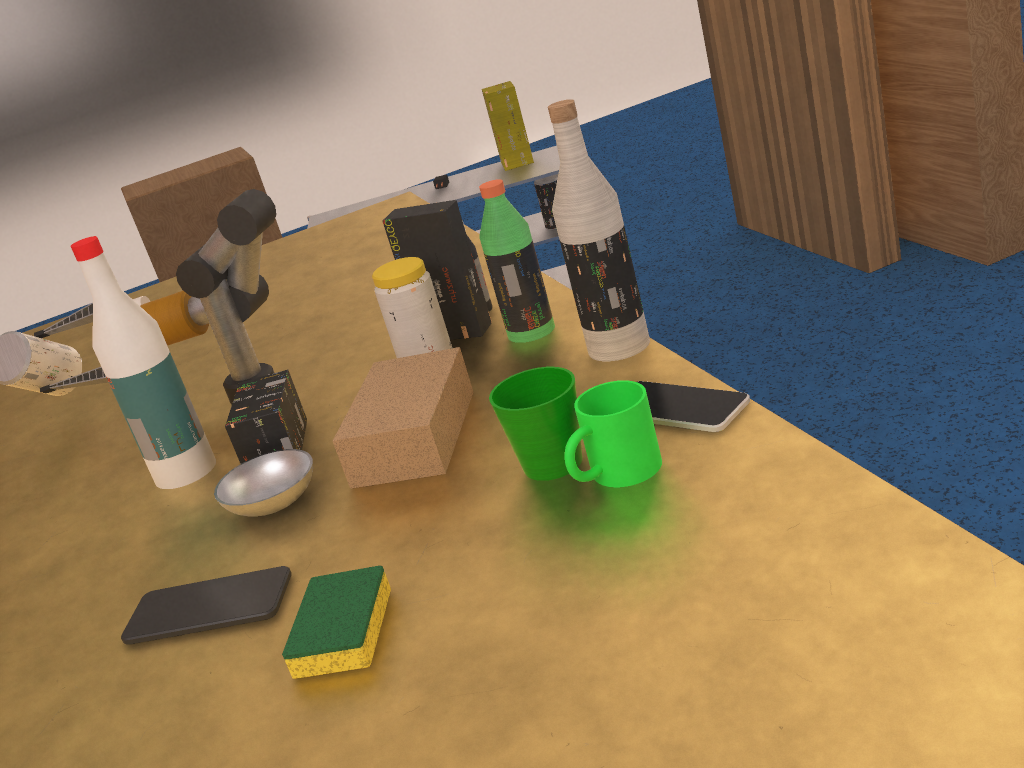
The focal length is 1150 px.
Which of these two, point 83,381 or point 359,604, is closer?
point 359,604

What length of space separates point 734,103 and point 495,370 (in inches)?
109.48

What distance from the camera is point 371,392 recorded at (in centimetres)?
130.6

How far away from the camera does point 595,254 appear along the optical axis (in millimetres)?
1303

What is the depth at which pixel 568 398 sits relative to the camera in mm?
1124

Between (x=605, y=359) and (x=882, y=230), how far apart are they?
2.443 metres

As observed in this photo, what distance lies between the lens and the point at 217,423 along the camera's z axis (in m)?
1.499

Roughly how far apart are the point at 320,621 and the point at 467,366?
528 mm

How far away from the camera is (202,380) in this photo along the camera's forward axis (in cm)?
165.0

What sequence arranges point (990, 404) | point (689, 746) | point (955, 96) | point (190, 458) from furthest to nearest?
point (955, 96)
point (990, 404)
point (190, 458)
point (689, 746)

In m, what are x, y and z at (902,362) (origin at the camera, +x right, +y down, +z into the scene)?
(1.029, -0.057, 3.042)

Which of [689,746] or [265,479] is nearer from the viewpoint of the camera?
[689,746]

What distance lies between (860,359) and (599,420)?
2.207m

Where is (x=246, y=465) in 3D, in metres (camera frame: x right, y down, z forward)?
(-0.298, 0.091, 1.297)

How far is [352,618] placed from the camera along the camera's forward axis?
98.3cm

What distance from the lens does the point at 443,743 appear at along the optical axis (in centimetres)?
86.0

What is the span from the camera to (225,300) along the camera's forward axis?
147.2cm
